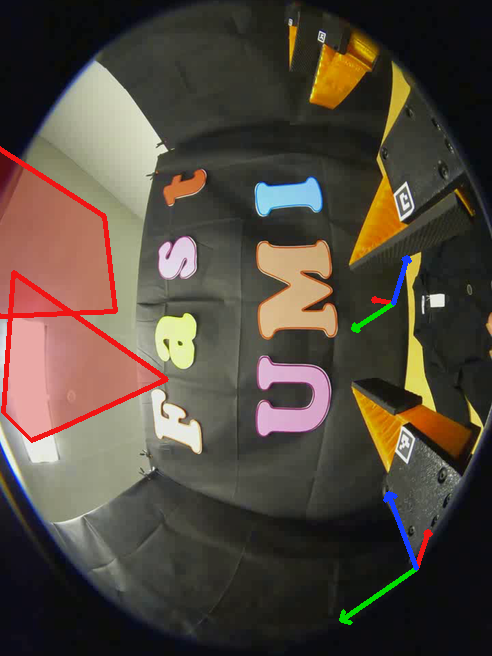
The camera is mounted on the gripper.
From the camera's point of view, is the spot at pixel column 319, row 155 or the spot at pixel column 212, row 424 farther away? spot at pixel column 212, row 424
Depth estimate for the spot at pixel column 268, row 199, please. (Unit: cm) 68.4
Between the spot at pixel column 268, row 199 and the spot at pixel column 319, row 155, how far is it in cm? 29.6
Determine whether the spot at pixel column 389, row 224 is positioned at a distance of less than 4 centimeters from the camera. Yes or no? no
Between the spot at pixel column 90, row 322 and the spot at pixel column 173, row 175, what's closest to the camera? spot at pixel column 173, row 175
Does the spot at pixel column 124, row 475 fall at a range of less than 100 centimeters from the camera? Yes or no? no
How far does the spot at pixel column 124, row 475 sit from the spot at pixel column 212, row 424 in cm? 241.3
